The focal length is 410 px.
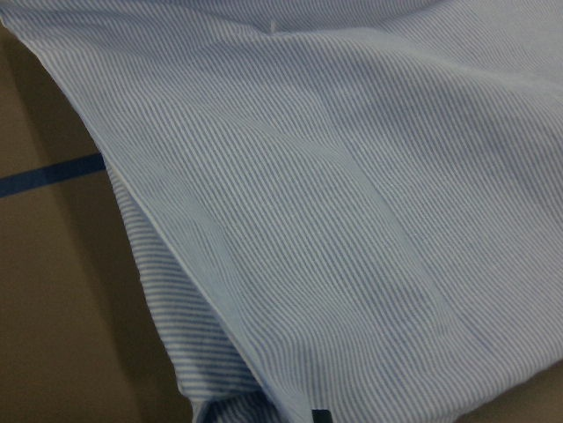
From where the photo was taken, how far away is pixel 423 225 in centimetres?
20.8

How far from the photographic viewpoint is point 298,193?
0.195 metres

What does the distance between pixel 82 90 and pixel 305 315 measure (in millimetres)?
154

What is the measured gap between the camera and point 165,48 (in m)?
0.215

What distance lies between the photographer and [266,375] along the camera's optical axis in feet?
0.521

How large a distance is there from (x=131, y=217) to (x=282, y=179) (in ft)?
0.231

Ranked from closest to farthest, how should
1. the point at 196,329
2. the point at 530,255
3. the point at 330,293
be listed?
the point at 196,329 → the point at 330,293 → the point at 530,255

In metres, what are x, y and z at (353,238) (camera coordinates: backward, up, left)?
(-0.193, -0.012, -0.034)

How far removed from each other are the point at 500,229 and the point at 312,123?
4.47 inches

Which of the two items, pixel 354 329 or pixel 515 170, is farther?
pixel 515 170

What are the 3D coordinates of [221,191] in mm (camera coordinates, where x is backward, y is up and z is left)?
(-190, 10, 28)

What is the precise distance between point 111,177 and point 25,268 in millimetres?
55

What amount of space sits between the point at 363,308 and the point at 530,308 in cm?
8.5

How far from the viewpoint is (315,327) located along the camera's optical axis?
174 mm

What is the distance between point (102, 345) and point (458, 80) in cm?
22.4

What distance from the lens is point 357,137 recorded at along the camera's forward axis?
0.222m

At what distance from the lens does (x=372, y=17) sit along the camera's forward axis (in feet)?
0.808

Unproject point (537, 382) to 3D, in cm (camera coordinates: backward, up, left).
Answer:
(-20.3, -8.4, -12.8)

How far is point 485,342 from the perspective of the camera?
7.40 inches

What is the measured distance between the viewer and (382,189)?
21.1cm

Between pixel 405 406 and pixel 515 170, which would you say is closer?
pixel 405 406

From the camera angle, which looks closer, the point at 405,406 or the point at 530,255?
the point at 405,406

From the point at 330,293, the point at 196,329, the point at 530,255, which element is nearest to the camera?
the point at 196,329
